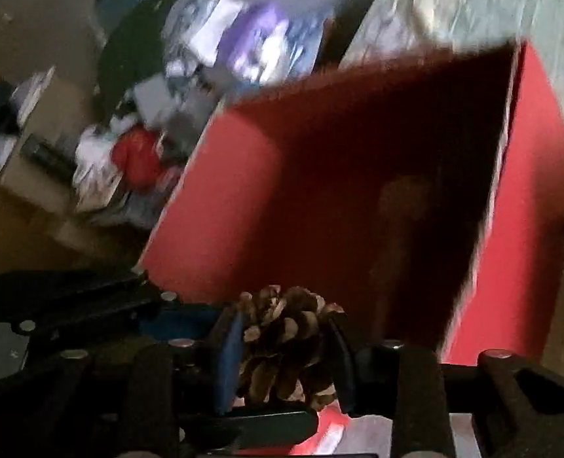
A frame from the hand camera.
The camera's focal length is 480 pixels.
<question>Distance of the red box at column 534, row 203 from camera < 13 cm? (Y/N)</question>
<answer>N.</answer>
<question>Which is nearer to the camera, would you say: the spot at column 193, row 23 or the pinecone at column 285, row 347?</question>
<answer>Depth-wise, of the spot at column 193, row 23 and the pinecone at column 285, row 347, the nearer is the pinecone at column 285, row 347.</answer>
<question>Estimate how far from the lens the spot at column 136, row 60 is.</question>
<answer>From the lens, the spot at column 136, row 60 is about 82 cm away.</answer>
